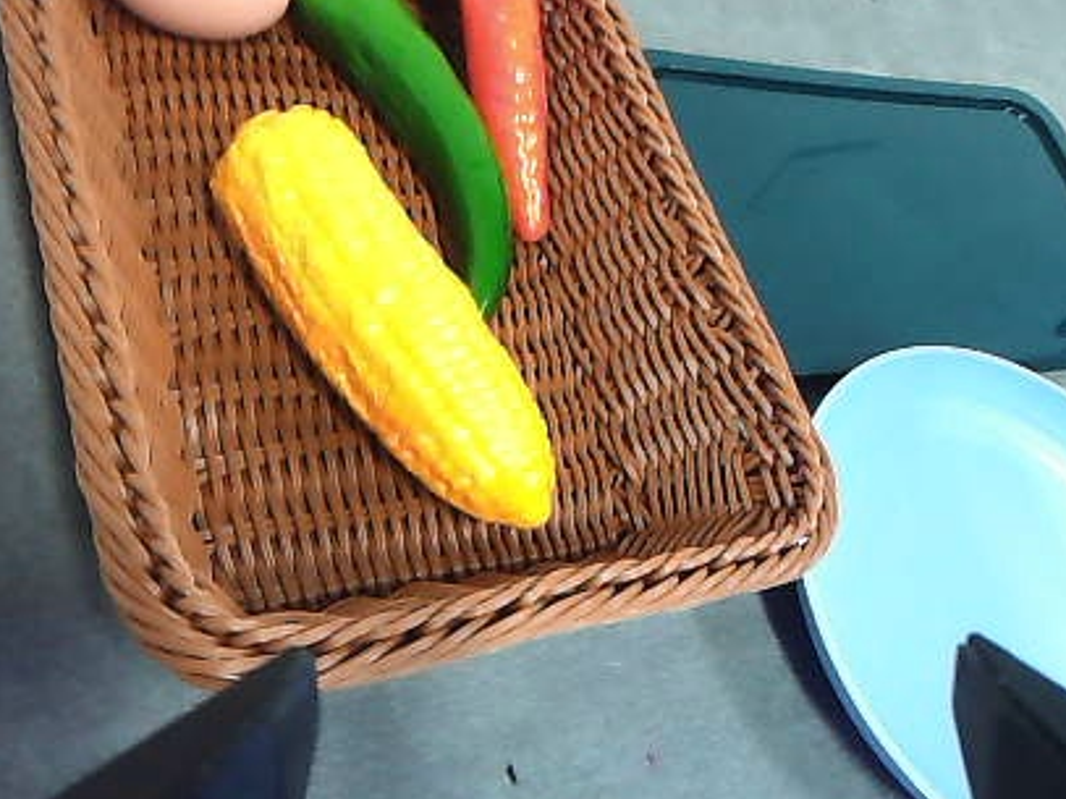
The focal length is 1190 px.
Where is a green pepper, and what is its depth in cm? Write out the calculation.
Location: (404, 85)
Edge pixels: (378, 113), (453, 64)
Size in pixels = √((453 - 378)² + (113 - 64)²) = 90 px
Physical size ≈ 3.0 cm
Depth = focal length × physical size / size in pixels = 1190 × 3.0 / 90 = 39.7 cm
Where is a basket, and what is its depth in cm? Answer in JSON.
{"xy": [87, 281], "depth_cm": 27.8}
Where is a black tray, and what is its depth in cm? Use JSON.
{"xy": [899, 218], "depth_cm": 54.0}
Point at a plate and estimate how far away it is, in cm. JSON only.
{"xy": [1043, 572], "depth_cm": 46.1}
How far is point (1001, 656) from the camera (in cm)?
11.4
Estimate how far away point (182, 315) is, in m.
0.343
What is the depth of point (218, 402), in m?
0.334
